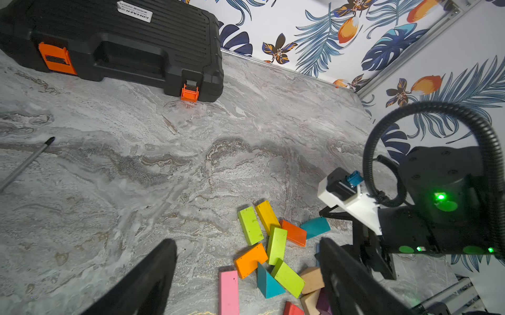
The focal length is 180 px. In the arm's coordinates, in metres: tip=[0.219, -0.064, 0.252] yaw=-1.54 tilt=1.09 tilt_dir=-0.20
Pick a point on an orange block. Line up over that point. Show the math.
Orange block: pixel (246, 263)
Spot straight below the gripper: (187, 263)
Error right in the image ~ 0.098 m
Error up in the image ~ 0.001 m
Image right, in the arm's axes = (cos(yaw), sin(yaw)) = (cos(-1.54), sin(-1.54)) = (0.031, -1.000)
Image up, in the arm's axes = (-sin(yaw), cos(yaw)) = (1.000, 0.031)
Move = error right * image right + error up * image up = 0.098 * (0.031, -1.000) + 0.001 * (1.000, 0.031) = (0.004, -0.098) m
Goal = tip + move = (0.219, -0.064) + (0.004, -0.098) = (0.223, -0.162) m
Distance to move = sqrt(0.004**2 + (-0.098)**2) = 0.098 m
Lined up before moving (within 0.02 m)? 0.098 >= 0.02, so no
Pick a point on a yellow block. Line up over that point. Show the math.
Yellow block: pixel (263, 209)
Spot straight below the gripper: (187, 263)
Error right in the image ~ 0.136 m
Error up in the image ~ 0.092 m
Image right, in the arm's axes = (cos(yaw), sin(yaw)) = (cos(-1.54), sin(-1.54)) = (0.031, -1.000)
Image up, in the arm's axes = (-sin(yaw), cos(yaw)) = (1.000, 0.031)
Move = error right * image right + error up * image up = 0.136 * (0.031, -1.000) + 0.092 * (1.000, 0.031) = (0.096, -0.133) m
Goal = tip + move = (0.219, -0.064) + (0.096, -0.133) = (0.315, -0.197) m
Distance to move = sqrt(0.096**2 + (-0.133)**2) = 0.164 m
Lined up before moving (within 0.02 m)? 0.164 >= 0.02, so no
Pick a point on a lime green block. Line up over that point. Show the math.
Lime green block: pixel (253, 233)
Spot straight below the gripper: (187, 263)
Error right in the image ~ 0.112 m
Error up in the image ~ 0.047 m
Image right, in the arm's axes = (cos(yaw), sin(yaw)) = (cos(-1.54), sin(-1.54)) = (0.031, -1.000)
Image up, in the arm's axes = (-sin(yaw), cos(yaw)) = (1.000, 0.031)
Move = error right * image right + error up * image up = 0.112 * (0.031, -1.000) + 0.047 * (1.000, 0.031) = (0.050, -0.111) m
Goal = tip + move = (0.219, -0.064) + (0.050, -0.111) = (0.269, -0.175) m
Distance to move = sqrt(0.050**2 + (-0.111)**2) = 0.122 m
Lined up before moving (within 0.02 m)? 0.122 >= 0.02, so no
